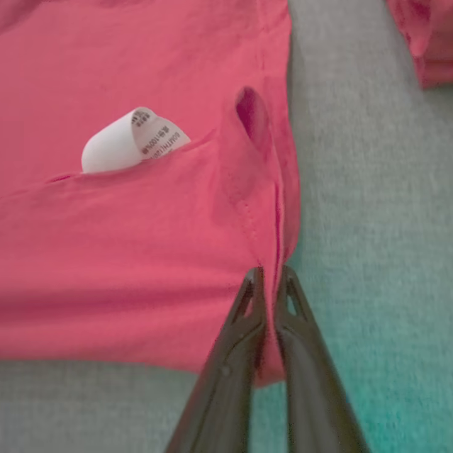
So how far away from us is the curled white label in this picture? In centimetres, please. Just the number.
12
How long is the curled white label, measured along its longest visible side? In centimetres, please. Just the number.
4
